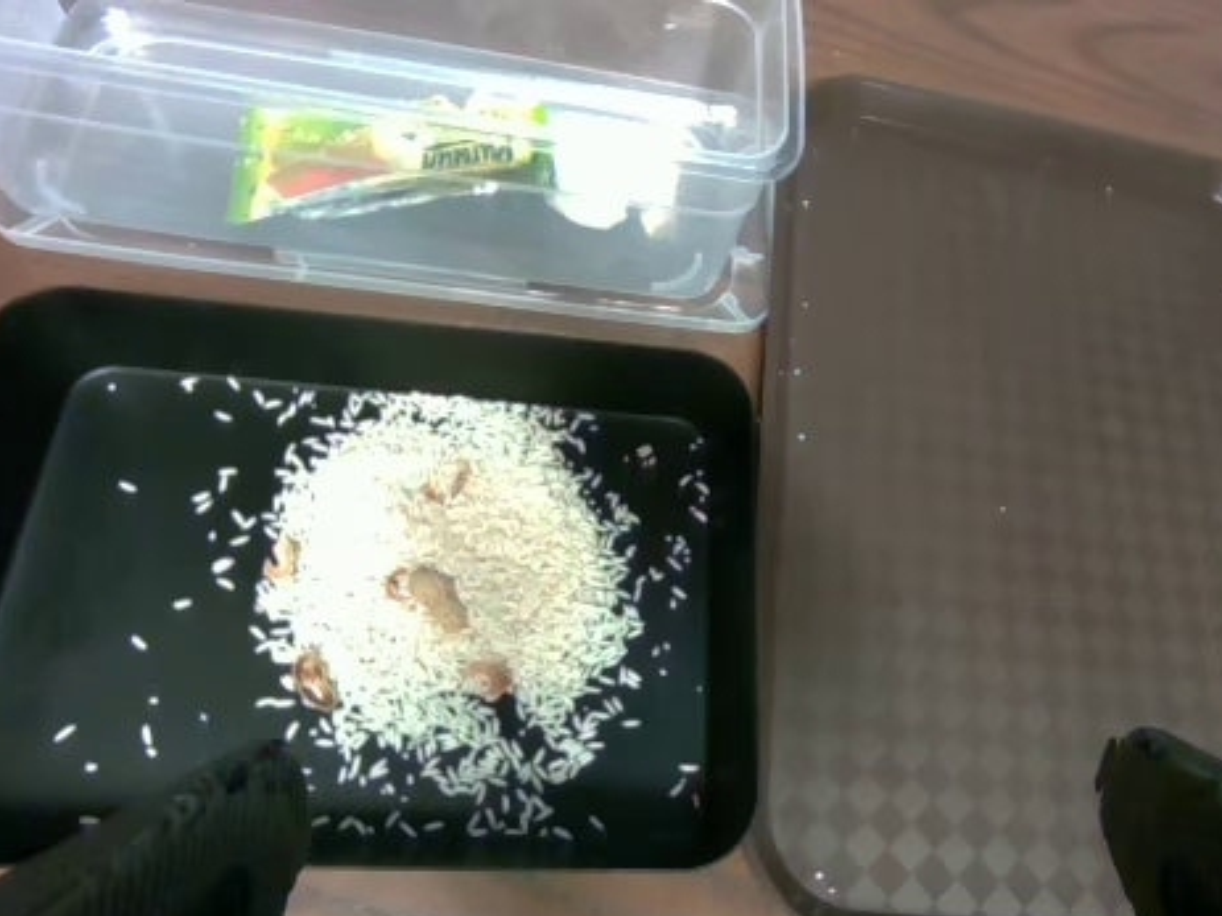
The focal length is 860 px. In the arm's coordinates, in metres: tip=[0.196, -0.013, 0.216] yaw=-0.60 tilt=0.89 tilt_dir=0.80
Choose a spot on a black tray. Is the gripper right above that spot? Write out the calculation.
Black tray: at (43, 563)
Going straight down, the gripper lands at: (563, 832)
Gap right in the picture ≈ -0.187 m
Gap up in the picture ≈ 0.084 m
Picture right, in the arm's axes = (cos(yaw), sin(yaw)) = (cos(-0.60), sin(-0.60)) = (0.825, -0.565)
Picture up, in the arm's axes = (-sin(yaw), cos(yaw)) = (0.565, 0.825)
Move = gap right * picture right + gap up * picture up = -0.187 * (0.825, -0.565) + 0.084 * (0.565, 0.825) = (-0.107, 0.175) m
New position = tip + move = (0.196, -0.013) + (-0.107, 0.175) = (0.089, 0.162) m
Length of the move = sqrt((-0.107)^2 + 0.175^2) = 0.205 m
Lined up (within 0.02 m)? 0.205 >= 0.02, so no
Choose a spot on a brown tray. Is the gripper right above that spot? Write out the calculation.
Brown tray: at (1075, 563)
Going straight down, the gripper lands at: (563, 832)
Gap right in the picture ≈ 0.215 m
Gap up in the picture ≈ 0.111 m
Picture right, in the arm's axes = (cos(yaw), sin(yaw)) = (cos(-0.60), sin(-0.60)) = (0.825, -0.565)
Picture up, in the arm's axes = (-sin(yaw), cos(yaw)) = (0.565, 0.825)
Move = gap right * picture right + gap up * picture up = 0.215 * (0.825, -0.565) + 0.111 * (0.565, 0.825) = (0.240, -0.030) m
New position = tip + move = (0.196, -0.013) + (0.240, -0.030) = (0.436, -0.043) m
Length of the move = sqrt(0.240^2 + (-0.030)^2) = 0.242 m
Lined up (within 0.02 m)? 0.242 >= 0.02, so no
